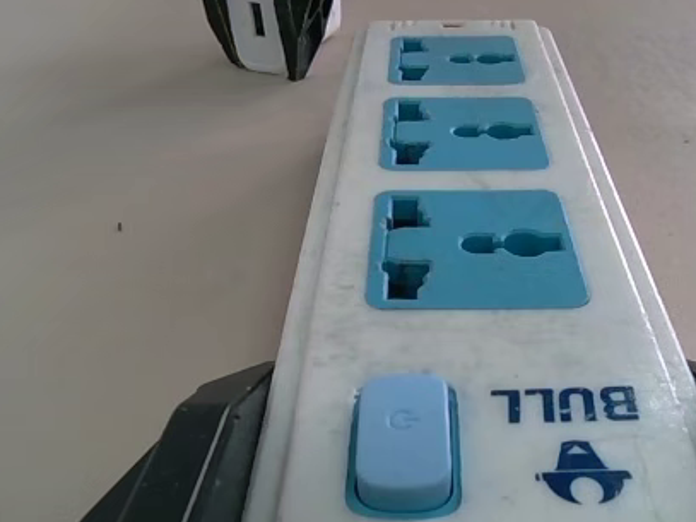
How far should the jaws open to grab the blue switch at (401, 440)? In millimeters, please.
12
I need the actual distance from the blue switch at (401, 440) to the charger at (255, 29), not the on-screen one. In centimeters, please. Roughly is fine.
21
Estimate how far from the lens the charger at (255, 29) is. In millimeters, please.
238
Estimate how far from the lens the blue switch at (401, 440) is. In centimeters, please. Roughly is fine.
7
